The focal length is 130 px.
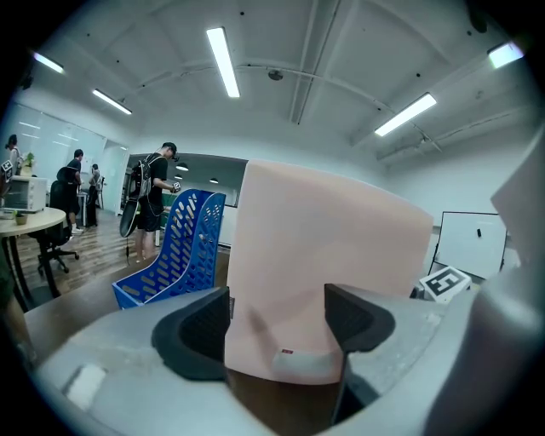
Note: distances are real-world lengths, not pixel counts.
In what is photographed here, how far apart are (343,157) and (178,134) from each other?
4432 mm

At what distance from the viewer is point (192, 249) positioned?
22.8cm

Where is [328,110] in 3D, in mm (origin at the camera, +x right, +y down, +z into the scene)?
(1077, -2368, 2085)

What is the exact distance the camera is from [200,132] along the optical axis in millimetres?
2620

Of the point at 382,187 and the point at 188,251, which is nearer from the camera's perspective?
the point at 188,251

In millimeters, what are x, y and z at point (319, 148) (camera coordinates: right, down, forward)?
(1032, -1791, 2772)

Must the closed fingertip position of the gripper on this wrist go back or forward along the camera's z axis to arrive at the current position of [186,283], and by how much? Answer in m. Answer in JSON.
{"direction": "forward", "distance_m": 0.105}

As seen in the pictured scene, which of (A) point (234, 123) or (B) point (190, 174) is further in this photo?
(B) point (190, 174)

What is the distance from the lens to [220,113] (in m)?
2.556

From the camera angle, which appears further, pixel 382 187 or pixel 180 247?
pixel 382 187

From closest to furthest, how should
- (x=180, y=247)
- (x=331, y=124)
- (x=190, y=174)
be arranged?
(x=180, y=247), (x=331, y=124), (x=190, y=174)

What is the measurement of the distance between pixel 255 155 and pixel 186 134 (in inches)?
83.13

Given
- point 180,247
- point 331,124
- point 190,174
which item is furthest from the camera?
point 190,174

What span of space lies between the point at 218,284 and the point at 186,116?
445.8cm

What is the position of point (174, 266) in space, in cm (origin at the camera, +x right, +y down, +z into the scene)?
(-25.8, 11.1, 26.6)

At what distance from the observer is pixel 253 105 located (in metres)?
2.459

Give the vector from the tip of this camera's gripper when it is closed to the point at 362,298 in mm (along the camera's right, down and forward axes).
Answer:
(44, -7, -47)

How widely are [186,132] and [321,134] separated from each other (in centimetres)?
355.0

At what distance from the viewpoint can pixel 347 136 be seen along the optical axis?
8.946 ft

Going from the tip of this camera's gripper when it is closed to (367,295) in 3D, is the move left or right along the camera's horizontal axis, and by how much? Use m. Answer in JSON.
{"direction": "right", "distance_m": 0.049}

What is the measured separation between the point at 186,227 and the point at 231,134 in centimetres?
331.5

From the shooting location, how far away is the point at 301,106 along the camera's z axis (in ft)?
6.918

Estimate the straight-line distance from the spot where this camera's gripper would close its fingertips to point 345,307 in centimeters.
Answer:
5.6

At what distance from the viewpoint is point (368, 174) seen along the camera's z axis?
9.294ft

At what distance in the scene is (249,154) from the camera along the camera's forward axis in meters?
2.731

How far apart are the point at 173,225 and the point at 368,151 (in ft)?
13.781

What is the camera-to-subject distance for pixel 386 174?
283.1 cm
